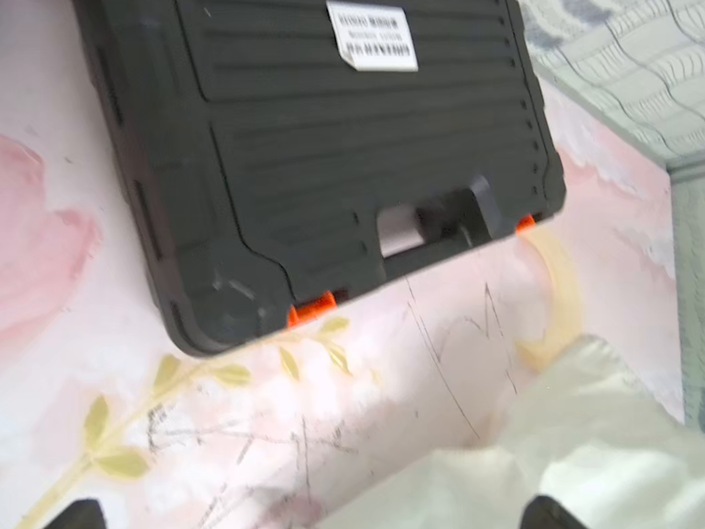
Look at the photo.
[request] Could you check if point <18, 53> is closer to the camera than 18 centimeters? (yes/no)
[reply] no
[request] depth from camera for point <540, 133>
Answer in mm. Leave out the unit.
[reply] 417
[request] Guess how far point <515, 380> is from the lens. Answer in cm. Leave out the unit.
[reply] 48
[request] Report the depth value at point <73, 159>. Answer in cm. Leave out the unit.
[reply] 25
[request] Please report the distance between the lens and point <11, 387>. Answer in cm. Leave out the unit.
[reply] 22
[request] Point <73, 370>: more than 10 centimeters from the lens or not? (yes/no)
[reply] yes
